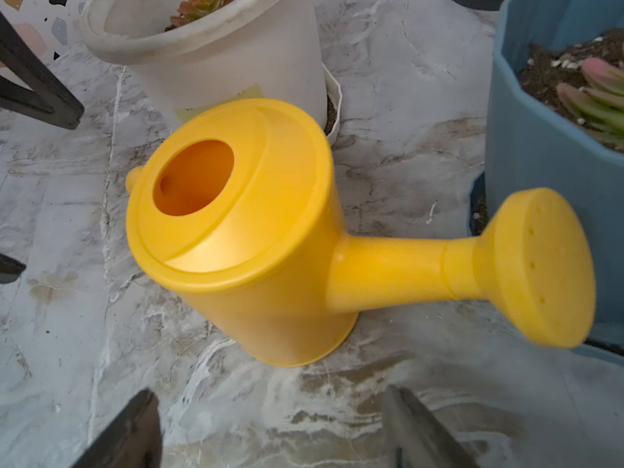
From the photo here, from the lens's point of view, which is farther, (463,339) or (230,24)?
(463,339)

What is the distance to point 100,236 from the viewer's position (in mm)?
314

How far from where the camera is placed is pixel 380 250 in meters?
0.15

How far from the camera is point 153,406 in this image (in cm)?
9.3

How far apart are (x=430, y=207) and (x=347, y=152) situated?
8.0 centimetres

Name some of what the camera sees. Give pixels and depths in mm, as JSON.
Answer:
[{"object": "yellow watering can", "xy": [241, 227], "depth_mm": 132}]

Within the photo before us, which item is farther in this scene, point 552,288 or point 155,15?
point 155,15

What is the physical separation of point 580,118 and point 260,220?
0.472 feet

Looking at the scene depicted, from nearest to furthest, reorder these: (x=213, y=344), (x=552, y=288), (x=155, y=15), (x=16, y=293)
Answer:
(x=552, y=288)
(x=213, y=344)
(x=155, y=15)
(x=16, y=293)

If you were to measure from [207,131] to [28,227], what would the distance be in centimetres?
30.9

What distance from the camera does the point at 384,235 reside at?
255 millimetres

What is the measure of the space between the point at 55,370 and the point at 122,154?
0.21m

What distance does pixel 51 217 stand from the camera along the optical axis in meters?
0.34

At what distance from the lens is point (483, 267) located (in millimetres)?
111

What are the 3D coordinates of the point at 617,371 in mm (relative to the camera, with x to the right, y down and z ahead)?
(146, 61, 196)

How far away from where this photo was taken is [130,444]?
7.6 cm

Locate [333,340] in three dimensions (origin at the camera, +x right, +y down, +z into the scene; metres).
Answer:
(0.011, 0.055, 0.209)

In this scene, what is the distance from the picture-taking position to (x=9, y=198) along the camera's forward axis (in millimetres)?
374
